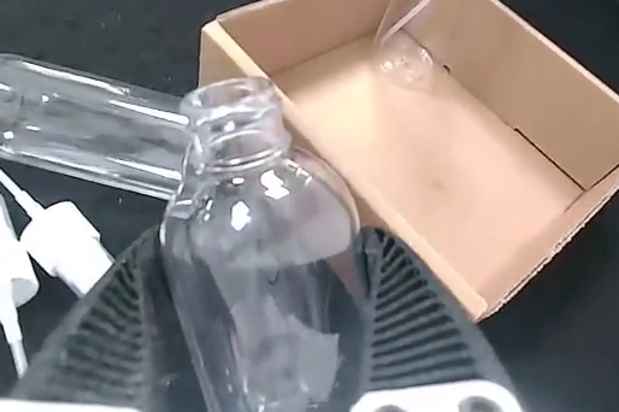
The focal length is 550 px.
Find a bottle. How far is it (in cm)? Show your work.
Pixel: (36, 113)
Opposite edges: (39, 166), (64, 68)
Apparent size = sqrt((64 - 39)^2 + (166 - 68)^2) = 101 px
True size ≈ 4.1 cm
Depth = focal length * true size / apparent size = 550 * 4.1 / 101 = 22.3 cm
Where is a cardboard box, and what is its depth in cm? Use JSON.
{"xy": [483, 165], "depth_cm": 28.9}
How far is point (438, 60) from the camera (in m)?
0.304
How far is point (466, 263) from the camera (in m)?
0.251
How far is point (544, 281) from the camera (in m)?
0.253
